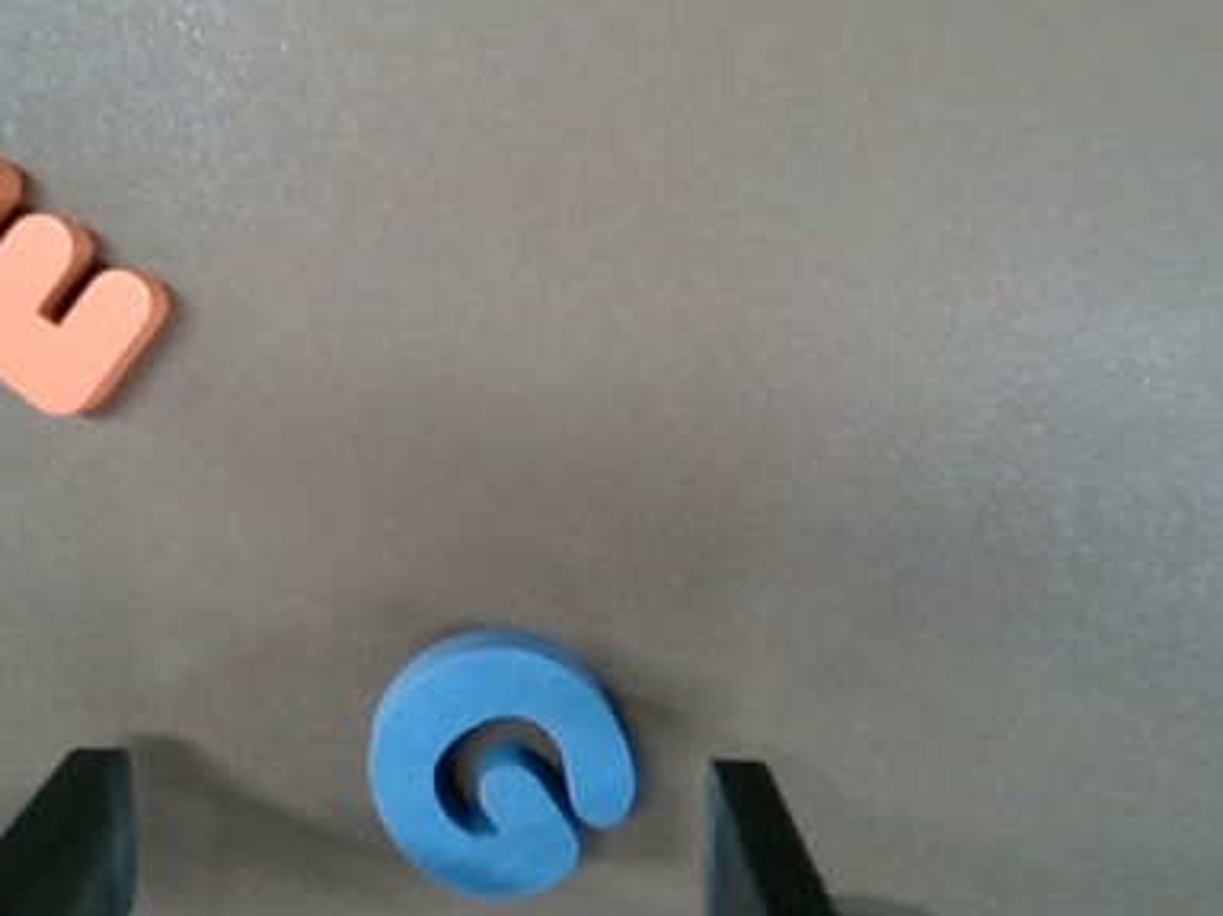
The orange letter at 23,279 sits 147 mm from the camera.
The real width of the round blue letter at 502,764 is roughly 32 mm.
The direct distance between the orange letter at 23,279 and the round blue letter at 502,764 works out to 83 mm.
